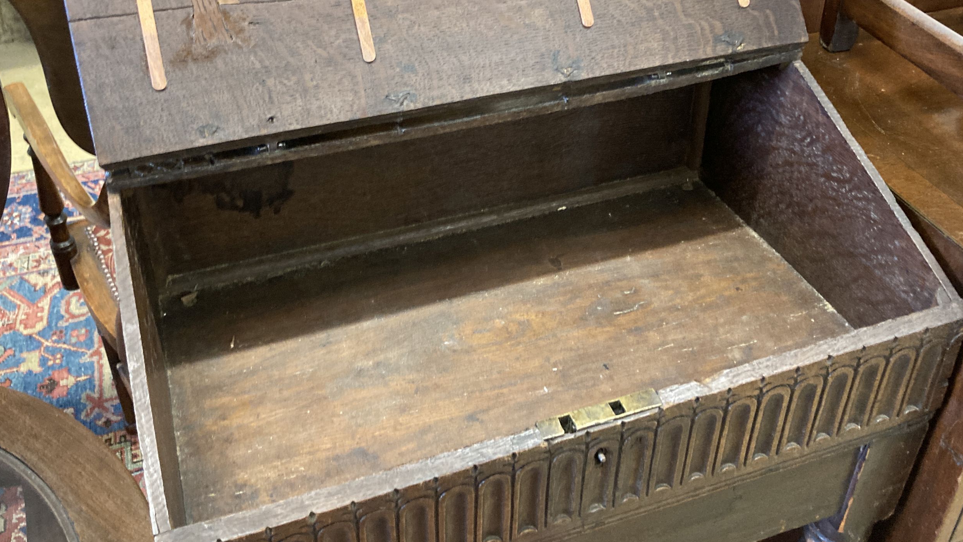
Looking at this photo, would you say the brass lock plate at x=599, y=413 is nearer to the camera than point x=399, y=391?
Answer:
yes
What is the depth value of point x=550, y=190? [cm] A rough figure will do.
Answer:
127
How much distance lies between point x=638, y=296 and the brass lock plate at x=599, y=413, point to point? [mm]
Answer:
266
